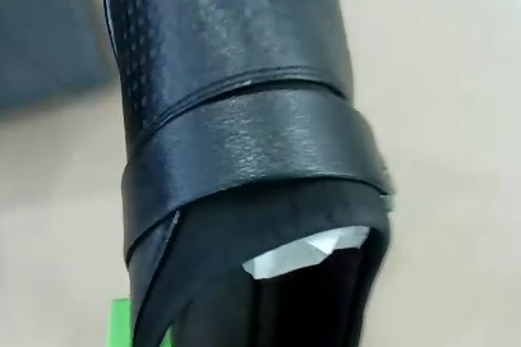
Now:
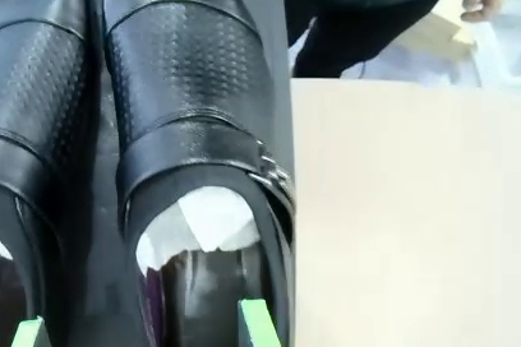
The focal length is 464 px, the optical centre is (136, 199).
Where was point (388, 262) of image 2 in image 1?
out of view
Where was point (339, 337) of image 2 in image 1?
hidden
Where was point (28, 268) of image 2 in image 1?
out of view
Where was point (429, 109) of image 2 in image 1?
out of view
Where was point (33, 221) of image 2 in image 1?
out of view
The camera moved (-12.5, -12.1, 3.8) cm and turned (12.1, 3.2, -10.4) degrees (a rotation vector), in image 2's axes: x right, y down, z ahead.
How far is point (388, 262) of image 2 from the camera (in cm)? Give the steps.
In image 1: out of view, so can't triangulate
Depth by eye ≈ 32.2 cm
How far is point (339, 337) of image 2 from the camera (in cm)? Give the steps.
In image 1: hidden, so can't triangulate
Depth by eye ≈ 31.7 cm
